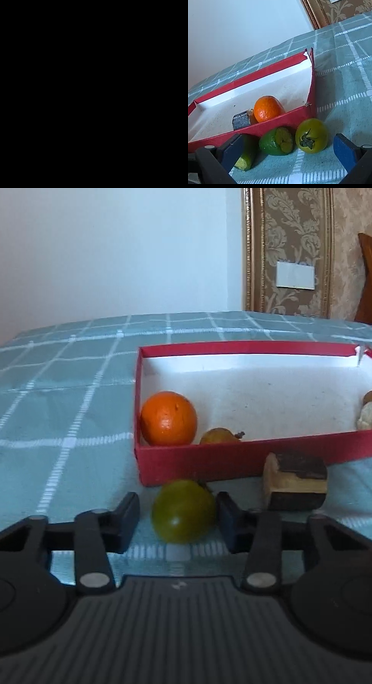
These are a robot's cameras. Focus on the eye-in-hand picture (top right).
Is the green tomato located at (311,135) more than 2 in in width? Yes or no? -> No.
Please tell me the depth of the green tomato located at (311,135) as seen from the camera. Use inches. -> The range from the camera to the green tomato located at (311,135) is 6.5 in.
